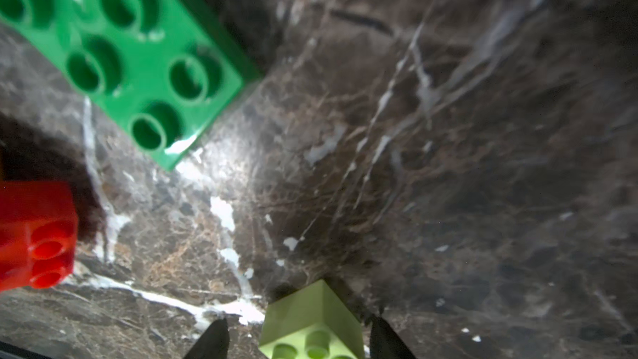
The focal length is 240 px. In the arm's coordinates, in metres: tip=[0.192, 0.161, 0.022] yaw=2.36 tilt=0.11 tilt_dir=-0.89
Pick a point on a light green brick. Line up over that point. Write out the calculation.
Light green brick: at (311, 330)
Where the gripper would land: (296, 331)
Offset right in the image ≈ 0.006 m
Offset up in the image ≈ 0.008 m
Image right, in the arm's axes = (cos(yaw), sin(yaw)) = (cos(2.36), sin(2.36)) = (-0.710, 0.704)
Image up, in the arm's axes = (-sin(yaw), cos(yaw)) = (-0.704, -0.710)
Move = offset right × image right + offset up × image up = 0.006 × (-0.710, 0.704) + 0.008 × (-0.704, -0.710) = (-0.010, -0.001) m
New position = tip + move = (0.192, 0.161) + (-0.010, -0.001) = (0.182, 0.160) m
Length of the move = √((-0.010)² + (-0.001)²) = 0.010 m
Lined up already (within 0.02 m)? 0.010 < 0.02, so yes
